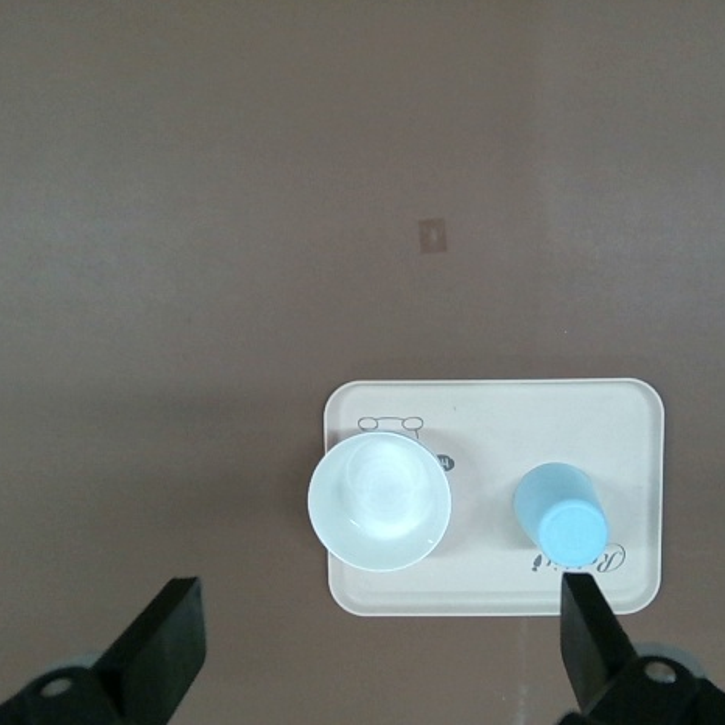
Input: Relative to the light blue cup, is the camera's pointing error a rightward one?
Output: no
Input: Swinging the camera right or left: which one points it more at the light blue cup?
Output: right
